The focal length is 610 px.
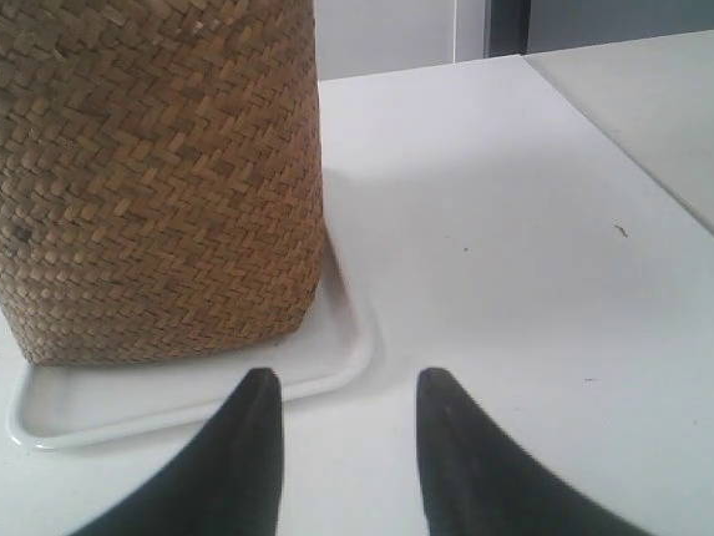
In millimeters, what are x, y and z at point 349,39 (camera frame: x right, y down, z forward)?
(-14, -415, 1105)

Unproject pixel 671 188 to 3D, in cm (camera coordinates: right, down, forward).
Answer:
(20.8, -5.3, 41.5)

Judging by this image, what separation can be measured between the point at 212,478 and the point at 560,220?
357 millimetres

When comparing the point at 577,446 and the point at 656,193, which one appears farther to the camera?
the point at 656,193

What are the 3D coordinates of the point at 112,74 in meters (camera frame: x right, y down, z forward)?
(-0.088, -0.070, 0.219)

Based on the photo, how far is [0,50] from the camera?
208 mm

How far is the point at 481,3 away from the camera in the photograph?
107.4cm

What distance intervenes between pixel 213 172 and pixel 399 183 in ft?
0.74

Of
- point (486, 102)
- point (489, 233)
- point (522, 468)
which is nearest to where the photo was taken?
point (522, 468)

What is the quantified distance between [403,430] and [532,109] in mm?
364

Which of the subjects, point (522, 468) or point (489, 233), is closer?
point (522, 468)

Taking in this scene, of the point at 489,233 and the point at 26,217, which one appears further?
the point at 489,233

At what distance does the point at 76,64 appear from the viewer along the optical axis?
21.4 centimetres

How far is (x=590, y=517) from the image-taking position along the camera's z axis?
0.229 feet

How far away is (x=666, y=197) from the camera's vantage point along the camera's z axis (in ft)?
1.33

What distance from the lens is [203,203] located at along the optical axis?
262 millimetres

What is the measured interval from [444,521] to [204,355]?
0.802ft

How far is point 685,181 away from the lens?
1.377ft

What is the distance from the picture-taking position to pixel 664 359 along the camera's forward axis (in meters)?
0.29

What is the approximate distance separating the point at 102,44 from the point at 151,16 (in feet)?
0.06

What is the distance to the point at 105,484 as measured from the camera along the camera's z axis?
265 mm

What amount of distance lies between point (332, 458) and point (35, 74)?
0.624 feet

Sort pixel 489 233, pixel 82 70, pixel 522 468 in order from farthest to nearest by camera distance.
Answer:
pixel 489 233 > pixel 82 70 > pixel 522 468
